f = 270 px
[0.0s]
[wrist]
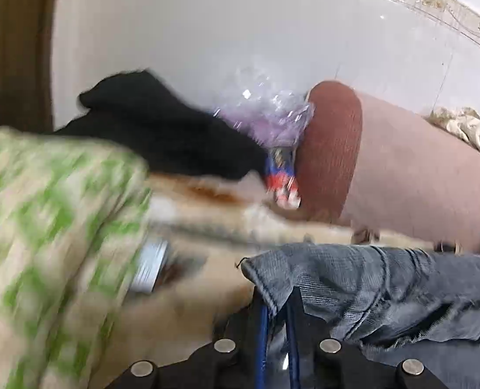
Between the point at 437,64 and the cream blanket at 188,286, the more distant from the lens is the point at 437,64.
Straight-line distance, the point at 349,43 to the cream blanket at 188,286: 66 centimeters.
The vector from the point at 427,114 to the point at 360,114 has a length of 33 centimeters.
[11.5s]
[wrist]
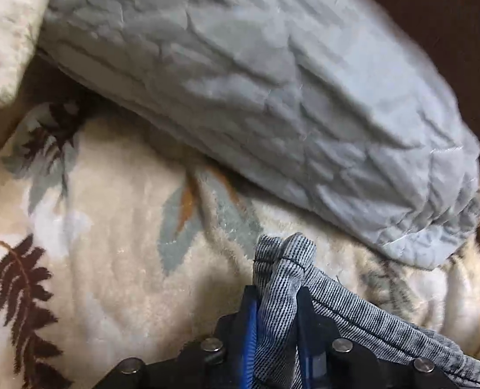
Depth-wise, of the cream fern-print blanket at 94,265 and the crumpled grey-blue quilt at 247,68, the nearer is the crumpled grey-blue quilt.
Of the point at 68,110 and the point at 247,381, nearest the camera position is the point at 247,381.
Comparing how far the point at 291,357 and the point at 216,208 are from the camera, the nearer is the point at 291,357.
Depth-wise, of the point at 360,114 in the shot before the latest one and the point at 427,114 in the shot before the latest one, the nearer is the point at 360,114 in the shot before the latest one.
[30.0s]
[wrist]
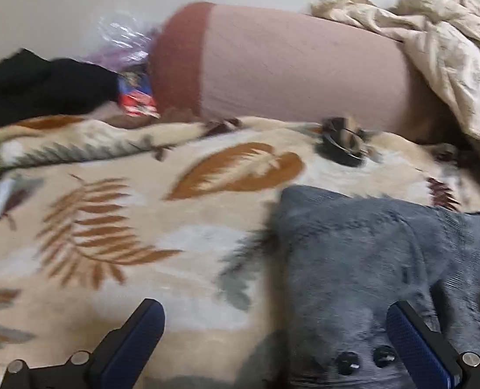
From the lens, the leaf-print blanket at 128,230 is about 24 centimeters away.
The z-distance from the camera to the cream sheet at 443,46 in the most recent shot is 35 centimeters.
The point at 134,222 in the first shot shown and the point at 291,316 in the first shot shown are 22 centimeters apart.
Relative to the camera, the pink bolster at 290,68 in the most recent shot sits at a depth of 41 centimeters.
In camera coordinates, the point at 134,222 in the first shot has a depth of 27 centimeters.
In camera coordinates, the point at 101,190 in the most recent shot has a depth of 28 centimeters.
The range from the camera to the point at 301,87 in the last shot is 42 centimeters.
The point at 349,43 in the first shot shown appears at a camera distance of 57 centimeters.
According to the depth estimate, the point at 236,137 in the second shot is 17 centimeters from the camera.
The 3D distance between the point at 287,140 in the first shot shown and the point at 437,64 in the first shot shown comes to 51 centimeters.
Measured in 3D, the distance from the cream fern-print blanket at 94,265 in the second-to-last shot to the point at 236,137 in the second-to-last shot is 13 centimeters.
